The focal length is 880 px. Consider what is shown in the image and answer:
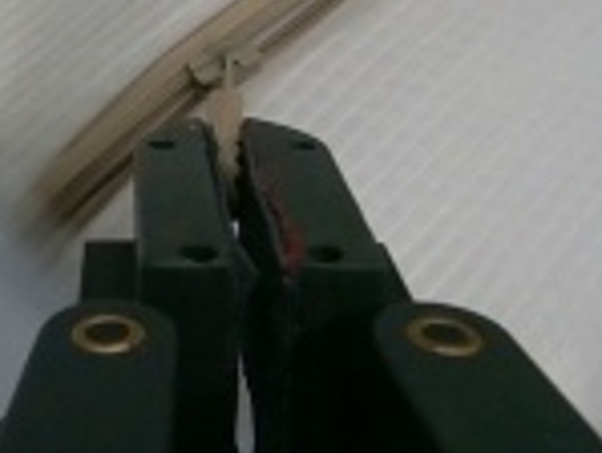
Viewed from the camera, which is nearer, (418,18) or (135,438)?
(135,438)

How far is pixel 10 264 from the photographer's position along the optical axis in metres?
0.118

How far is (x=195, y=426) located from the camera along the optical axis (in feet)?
0.264

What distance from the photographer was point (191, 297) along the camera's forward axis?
7.9 centimetres

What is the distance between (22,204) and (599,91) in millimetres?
123

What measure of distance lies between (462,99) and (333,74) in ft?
0.088

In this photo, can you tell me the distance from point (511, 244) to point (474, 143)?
0.020 meters

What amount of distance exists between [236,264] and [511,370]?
2.6cm

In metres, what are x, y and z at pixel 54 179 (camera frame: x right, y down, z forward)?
(-0.037, -0.007, 0.129)

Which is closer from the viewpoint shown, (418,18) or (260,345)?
(260,345)

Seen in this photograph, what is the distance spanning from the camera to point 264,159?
10.0 cm

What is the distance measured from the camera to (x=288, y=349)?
0.263 ft

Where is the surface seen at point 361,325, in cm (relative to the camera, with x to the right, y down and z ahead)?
(0.5, 0.9, 8.0)

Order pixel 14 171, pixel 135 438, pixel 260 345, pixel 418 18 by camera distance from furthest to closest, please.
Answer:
1. pixel 418 18
2. pixel 14 171
3. pixel 260 345
4. pixel 135 438

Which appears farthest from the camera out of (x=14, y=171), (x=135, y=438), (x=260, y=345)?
(x=14, y=171)

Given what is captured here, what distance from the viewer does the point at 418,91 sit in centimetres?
17.5

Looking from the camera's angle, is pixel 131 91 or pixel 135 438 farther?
pixel 131 91

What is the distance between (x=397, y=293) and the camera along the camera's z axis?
0.269ft

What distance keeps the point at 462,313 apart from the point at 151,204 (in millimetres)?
32

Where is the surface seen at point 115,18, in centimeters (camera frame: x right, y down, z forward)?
(-3.3, -3.7, 14.9)

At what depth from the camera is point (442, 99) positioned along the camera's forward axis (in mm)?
176

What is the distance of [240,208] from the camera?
105mm

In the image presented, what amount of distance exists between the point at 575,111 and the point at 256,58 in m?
0.068
